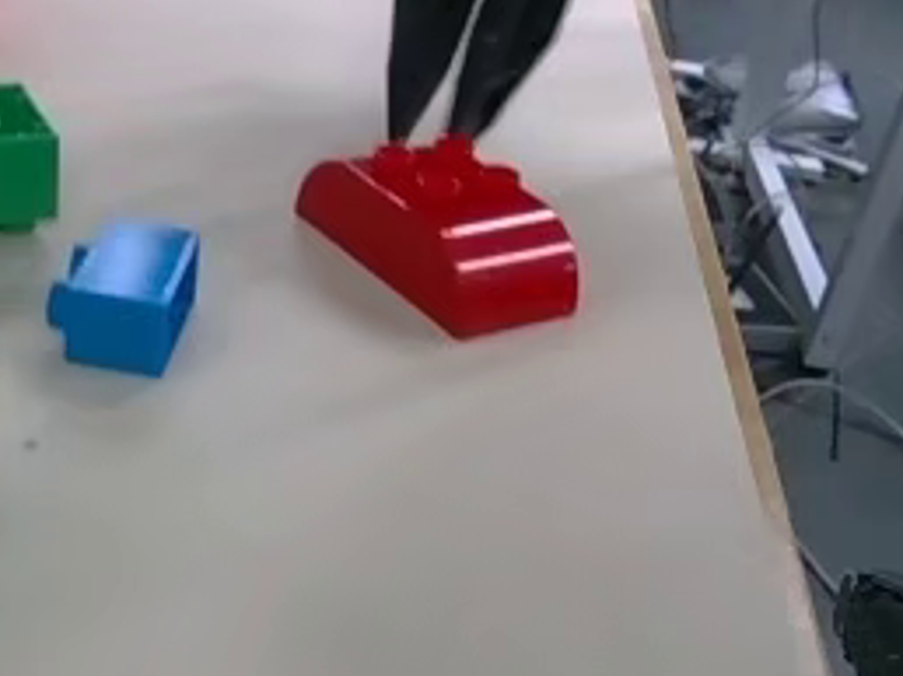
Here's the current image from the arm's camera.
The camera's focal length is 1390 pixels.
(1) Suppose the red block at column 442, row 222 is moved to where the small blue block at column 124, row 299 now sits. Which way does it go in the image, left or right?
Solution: Left.
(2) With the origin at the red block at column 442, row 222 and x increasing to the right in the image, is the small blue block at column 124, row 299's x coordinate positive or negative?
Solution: Negative.
